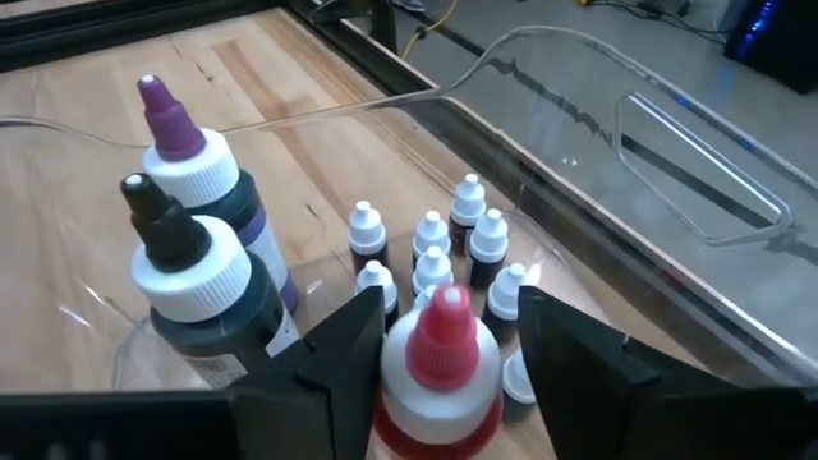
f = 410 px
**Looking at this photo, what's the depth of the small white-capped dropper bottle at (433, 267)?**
0.171 meters

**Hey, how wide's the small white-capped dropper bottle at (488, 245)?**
0.017 meters

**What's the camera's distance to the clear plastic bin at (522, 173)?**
0.250 meters

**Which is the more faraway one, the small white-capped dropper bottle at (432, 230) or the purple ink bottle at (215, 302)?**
the small white-capped dropper bottle

